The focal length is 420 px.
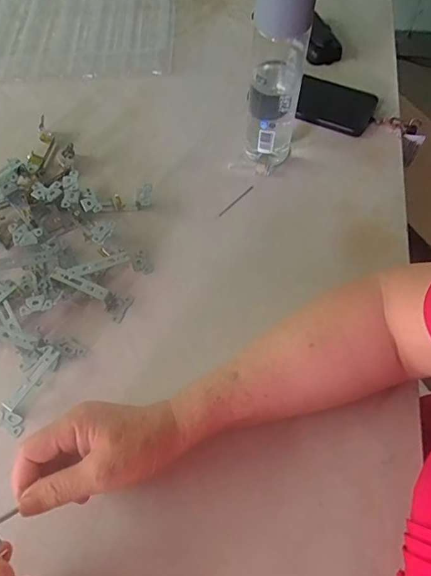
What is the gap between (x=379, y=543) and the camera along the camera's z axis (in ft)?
1.143

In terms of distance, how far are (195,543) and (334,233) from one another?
1.183 feet

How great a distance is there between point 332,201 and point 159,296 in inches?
9.60

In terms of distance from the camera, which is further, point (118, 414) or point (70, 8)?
point (70, 8)

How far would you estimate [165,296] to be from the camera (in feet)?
1.525

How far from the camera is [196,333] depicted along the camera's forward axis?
0.443 m

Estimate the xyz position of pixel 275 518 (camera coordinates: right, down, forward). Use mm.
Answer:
(51, 197, 356)

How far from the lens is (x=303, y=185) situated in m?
0.538

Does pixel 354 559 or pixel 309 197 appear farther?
pixel 309 197

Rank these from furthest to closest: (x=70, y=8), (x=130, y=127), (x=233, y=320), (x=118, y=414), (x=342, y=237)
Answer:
1. (x=70, y=8)
2. (x=130, y=127)
3. (x=342, y=237)
4. (x=233, y=320)
5. (x=118, y=414)

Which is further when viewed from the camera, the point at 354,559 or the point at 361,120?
the point at 361,120

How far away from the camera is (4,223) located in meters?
0.500

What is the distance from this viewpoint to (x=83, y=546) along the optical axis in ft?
1.151

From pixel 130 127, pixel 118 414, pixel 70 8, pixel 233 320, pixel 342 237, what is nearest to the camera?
pixel 118 414

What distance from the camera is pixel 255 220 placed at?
1.683 feet

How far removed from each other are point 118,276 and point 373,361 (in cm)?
27.8

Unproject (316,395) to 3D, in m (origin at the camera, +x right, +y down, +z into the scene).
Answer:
(0.088, 0.094, 0.367)

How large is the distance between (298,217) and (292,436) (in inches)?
10.20

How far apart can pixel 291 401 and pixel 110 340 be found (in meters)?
0.195

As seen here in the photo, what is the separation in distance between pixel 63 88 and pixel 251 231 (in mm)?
372

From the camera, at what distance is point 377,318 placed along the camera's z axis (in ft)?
1.174

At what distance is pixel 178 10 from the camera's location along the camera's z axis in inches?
27.72

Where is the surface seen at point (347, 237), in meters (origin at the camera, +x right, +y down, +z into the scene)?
(0.157, -0.060, 0.512)
